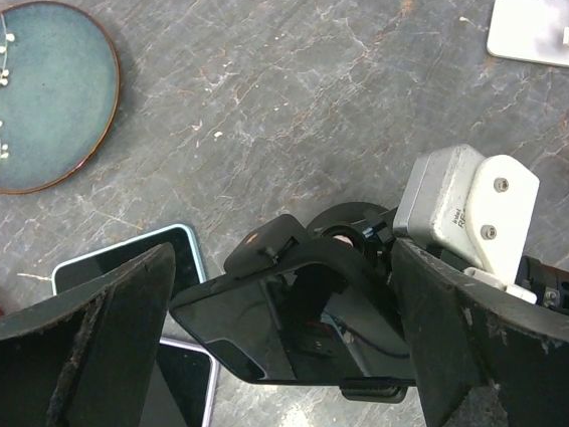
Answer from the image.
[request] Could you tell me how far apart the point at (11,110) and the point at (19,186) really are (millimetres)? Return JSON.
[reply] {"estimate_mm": 96}
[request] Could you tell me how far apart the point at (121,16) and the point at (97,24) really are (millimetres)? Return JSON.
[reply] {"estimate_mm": 40}
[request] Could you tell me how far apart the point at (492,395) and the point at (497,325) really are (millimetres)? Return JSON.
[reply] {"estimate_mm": 14}
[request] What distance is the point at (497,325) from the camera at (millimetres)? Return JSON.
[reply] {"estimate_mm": 76}
